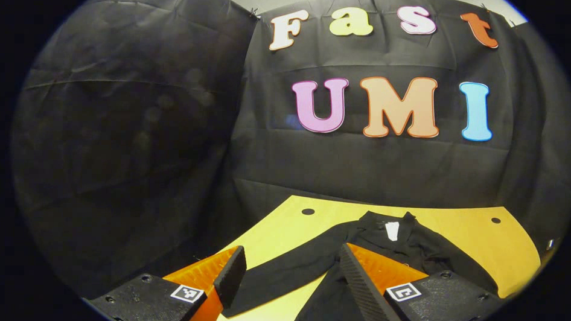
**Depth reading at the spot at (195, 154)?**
80.8 cm from the camera.

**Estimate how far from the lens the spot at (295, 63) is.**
Its depth is about 90.5 cm.

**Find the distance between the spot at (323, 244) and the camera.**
Roughly 49.2 cm.

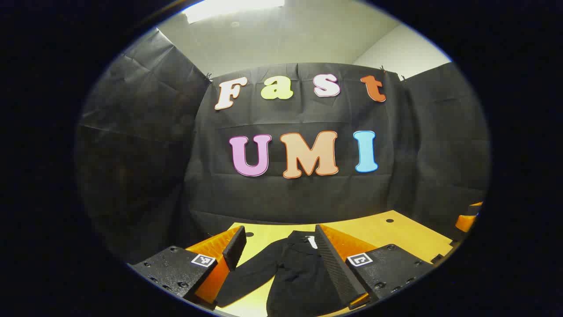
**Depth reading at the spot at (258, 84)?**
90.2 cm from the camera.

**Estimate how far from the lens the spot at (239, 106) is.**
Its depth is about 91.4 cm.

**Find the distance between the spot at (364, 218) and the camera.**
Roughly 66.0 cm.

